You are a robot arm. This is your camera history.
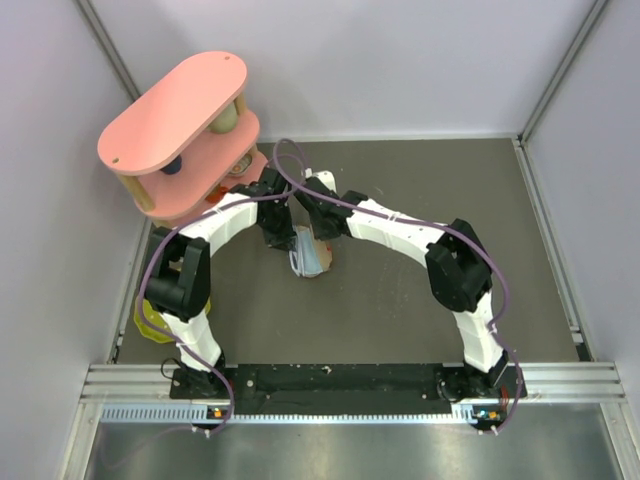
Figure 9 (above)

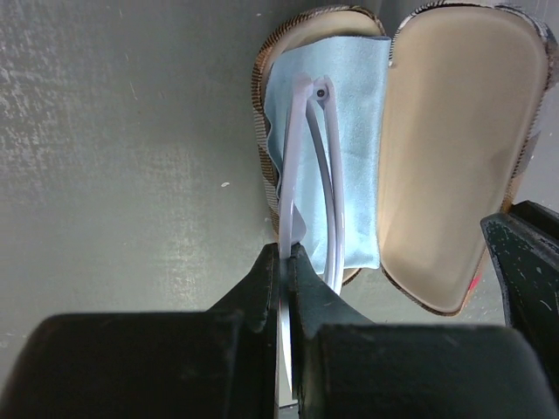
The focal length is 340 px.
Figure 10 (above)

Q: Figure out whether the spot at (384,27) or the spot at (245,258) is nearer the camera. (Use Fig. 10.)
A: The spot at (384,27)
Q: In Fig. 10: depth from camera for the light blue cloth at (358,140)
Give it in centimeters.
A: About 15.7 centimeters
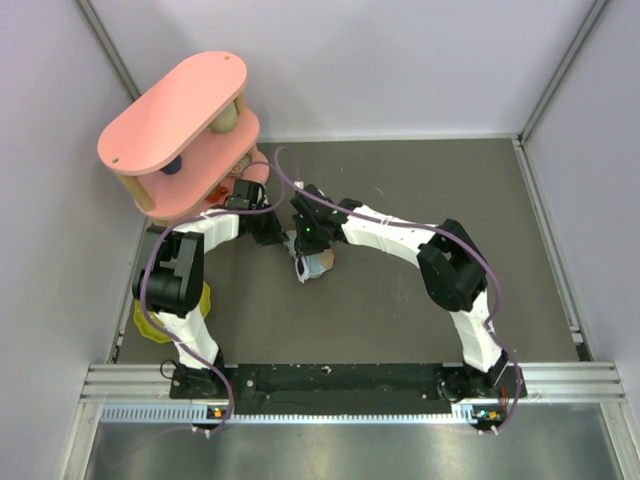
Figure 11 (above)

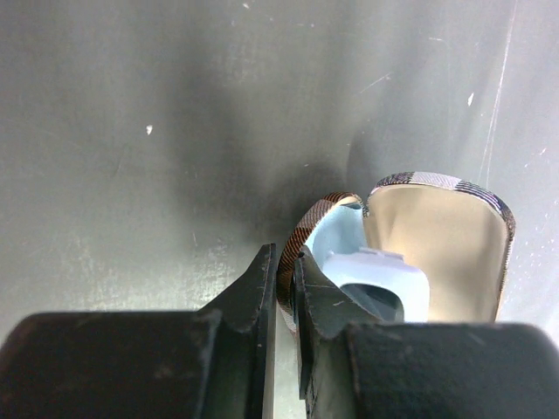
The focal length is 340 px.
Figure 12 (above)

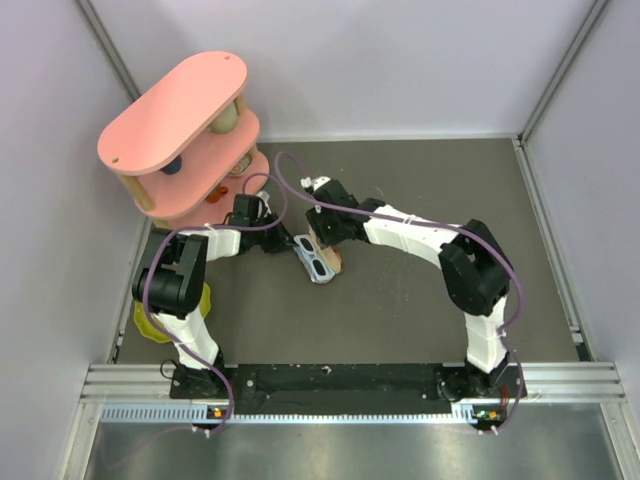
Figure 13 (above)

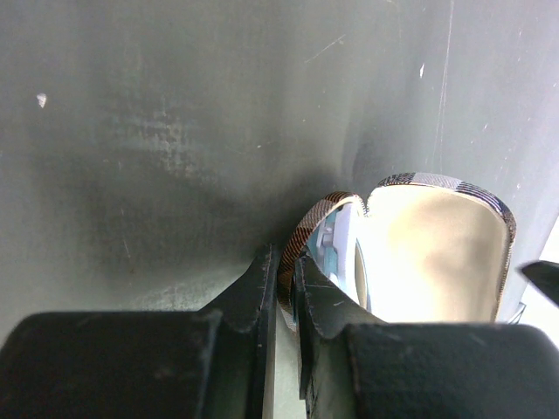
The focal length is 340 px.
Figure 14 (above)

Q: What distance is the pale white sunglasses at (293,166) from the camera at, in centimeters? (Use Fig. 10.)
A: About 11.2 centimeters
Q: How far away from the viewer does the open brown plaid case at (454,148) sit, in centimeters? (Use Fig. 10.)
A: About 13.6 centimeters
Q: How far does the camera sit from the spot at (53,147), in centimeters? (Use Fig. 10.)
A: About 14.1 centimeters
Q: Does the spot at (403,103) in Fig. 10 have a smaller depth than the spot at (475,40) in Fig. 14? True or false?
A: True
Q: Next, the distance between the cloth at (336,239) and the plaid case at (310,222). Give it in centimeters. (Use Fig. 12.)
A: About 1.9 centimeters
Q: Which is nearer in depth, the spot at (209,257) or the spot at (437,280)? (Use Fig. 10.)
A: The spot at (437,280)
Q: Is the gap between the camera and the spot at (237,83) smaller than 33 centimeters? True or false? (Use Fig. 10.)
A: True
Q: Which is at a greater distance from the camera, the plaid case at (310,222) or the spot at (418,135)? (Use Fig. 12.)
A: The spot at (418,135)
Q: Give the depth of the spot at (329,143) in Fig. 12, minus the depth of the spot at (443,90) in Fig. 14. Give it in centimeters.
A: -4.5 centimeters
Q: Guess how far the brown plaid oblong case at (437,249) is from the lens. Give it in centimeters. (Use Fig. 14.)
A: About 15.9 centimeters
